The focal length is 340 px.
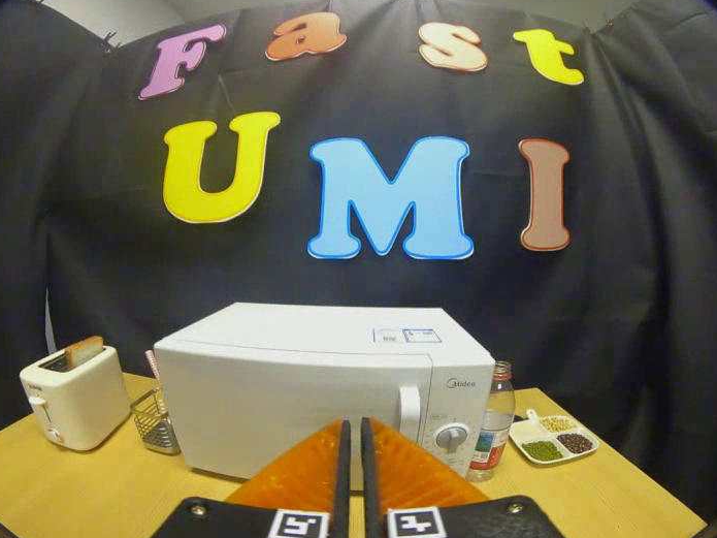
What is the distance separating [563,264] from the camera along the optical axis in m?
0.677

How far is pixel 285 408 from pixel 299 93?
2.534 ft

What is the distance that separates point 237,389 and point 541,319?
25.81 inches

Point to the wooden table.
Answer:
[51,502]

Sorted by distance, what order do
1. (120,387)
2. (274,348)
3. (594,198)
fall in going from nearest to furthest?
(274,348), (120,387), (594,198)

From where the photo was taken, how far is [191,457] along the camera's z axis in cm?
36.1

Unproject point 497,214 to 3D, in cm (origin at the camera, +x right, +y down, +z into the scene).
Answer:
(30.2, -14.0, 68.4)

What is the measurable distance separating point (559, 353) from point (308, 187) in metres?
0.731

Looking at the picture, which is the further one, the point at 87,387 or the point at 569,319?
the point at 569,319

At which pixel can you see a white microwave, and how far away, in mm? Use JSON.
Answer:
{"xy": [308, 388], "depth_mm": 330}

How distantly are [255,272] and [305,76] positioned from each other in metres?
0.571

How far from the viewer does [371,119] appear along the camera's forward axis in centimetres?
70.1

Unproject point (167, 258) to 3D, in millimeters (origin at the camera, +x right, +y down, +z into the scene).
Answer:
(-460, -35, 726)

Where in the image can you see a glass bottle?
(495, 419)

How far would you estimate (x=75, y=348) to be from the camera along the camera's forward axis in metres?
0.405

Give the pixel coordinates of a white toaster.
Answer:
(74, 397)

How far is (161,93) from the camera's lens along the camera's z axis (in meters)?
0.725

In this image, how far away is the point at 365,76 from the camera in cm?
69.7

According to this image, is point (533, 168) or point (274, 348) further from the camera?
point (533, 168)

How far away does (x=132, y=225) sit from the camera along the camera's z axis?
0.719 m

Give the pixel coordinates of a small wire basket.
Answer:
(156, 419)

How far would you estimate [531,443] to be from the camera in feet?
1.441

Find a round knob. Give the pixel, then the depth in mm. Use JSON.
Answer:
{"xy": [452, 438], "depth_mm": 327}
